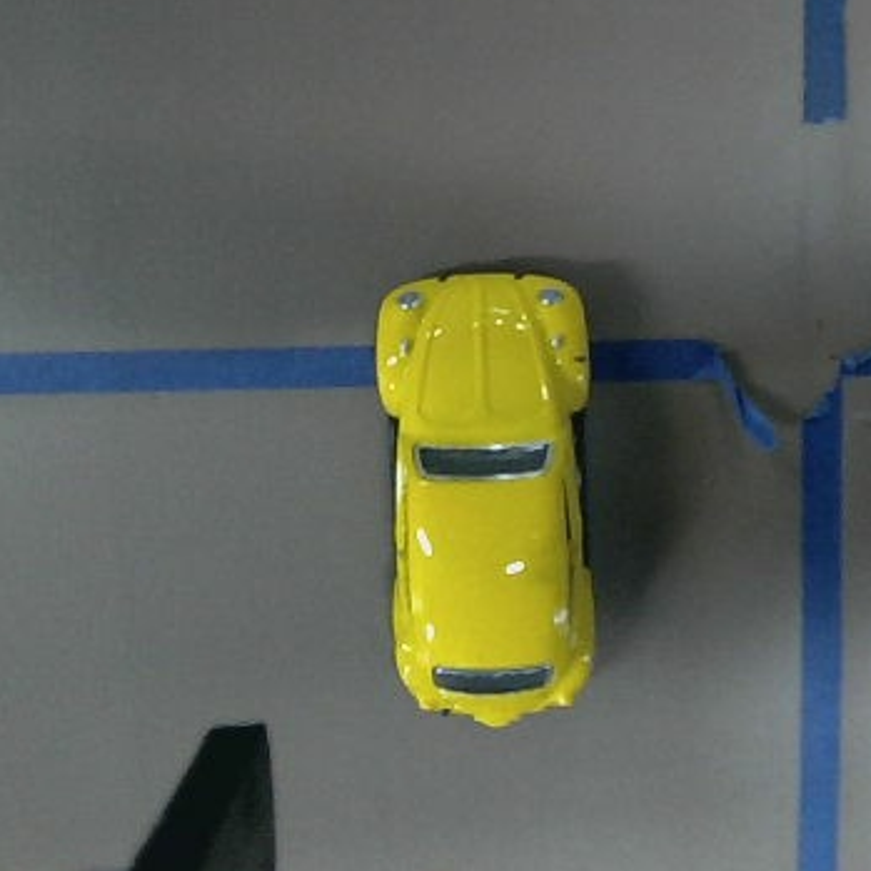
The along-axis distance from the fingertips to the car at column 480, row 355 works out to 98 mm.
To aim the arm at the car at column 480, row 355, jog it 26 mm left and 41 mm up.
